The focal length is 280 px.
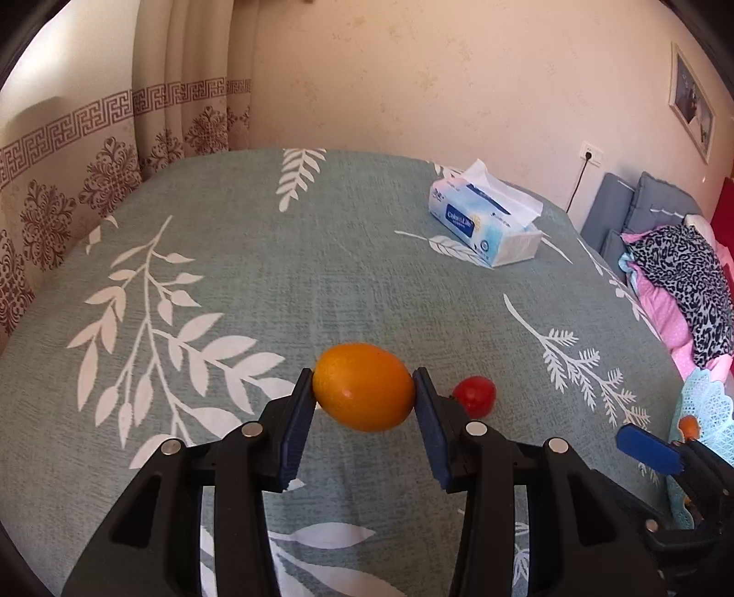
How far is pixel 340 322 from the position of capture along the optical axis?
0.204 metres

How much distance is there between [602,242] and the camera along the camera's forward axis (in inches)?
42.75

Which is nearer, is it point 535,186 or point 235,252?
point 235,252

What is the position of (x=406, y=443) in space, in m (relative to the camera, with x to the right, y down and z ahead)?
(0.025, 0.081, 0.148)

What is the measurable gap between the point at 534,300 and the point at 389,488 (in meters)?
0.230

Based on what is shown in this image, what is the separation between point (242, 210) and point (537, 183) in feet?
4.295

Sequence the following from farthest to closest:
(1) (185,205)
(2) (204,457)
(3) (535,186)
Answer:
(3) (535,186) → (1) (185,205) → (2) (204,457)

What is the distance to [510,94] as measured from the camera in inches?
30.81

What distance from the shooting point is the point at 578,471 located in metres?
0.050

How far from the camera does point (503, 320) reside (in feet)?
0.752

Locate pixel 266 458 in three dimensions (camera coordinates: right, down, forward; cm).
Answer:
(-2.8, 4.4, 6.9)

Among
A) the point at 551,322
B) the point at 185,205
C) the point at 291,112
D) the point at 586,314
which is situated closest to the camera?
the point at 551,322

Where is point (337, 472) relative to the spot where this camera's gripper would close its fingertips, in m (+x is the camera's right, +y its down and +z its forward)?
(-0.014, 0.055, 0.001)

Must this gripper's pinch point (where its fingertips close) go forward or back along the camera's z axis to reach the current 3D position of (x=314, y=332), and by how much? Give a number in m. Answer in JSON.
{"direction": "forward", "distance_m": 0.064}

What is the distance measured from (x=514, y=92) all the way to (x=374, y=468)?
128.1cm

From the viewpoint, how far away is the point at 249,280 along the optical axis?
8.59 inches

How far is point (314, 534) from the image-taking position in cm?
10.4

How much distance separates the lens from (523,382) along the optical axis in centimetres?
18.6

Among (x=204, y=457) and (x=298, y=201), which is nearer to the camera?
(x=204, y=457)

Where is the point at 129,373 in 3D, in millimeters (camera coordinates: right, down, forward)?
(-161, 48, 139)

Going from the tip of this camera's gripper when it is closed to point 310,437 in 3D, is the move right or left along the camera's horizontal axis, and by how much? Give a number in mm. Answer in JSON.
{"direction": "left", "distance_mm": 29}

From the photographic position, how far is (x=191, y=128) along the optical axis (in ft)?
1.620

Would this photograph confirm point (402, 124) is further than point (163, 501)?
Yes

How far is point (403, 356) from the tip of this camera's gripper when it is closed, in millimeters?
67

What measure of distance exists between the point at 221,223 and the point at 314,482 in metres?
0.264

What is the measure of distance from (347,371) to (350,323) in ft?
0.329

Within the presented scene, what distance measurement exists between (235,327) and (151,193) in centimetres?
29.9
